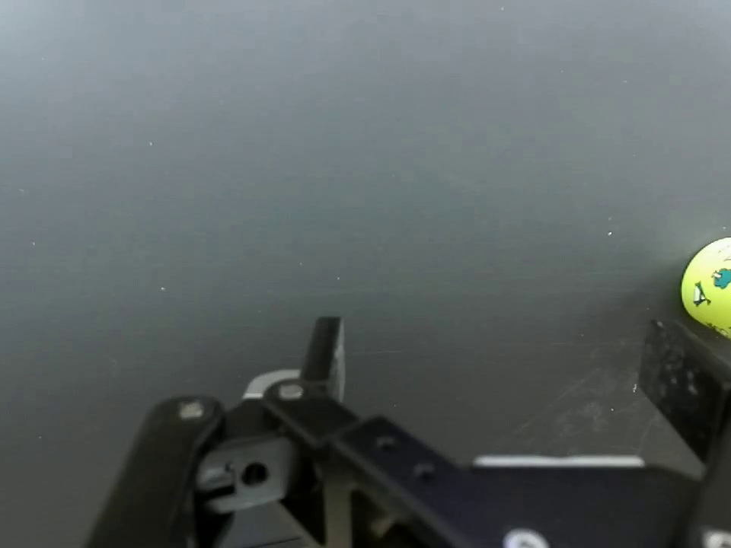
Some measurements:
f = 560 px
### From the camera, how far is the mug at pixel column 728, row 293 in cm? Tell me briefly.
Roughly 45.2 cm.

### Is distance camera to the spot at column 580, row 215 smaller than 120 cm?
yes

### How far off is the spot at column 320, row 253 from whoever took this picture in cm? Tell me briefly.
Approximately 46.0 cm.

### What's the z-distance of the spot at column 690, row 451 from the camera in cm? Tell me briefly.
That's 56.3 cm.

